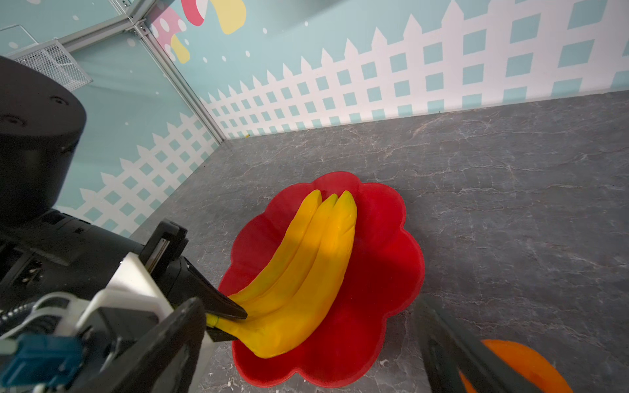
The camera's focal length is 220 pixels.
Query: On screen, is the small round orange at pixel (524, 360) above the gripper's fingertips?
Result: No
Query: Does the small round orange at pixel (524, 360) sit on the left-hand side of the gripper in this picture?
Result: No
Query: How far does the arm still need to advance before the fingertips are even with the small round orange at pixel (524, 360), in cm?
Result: 1.8 centimeters
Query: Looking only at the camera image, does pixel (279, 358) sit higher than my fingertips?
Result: No
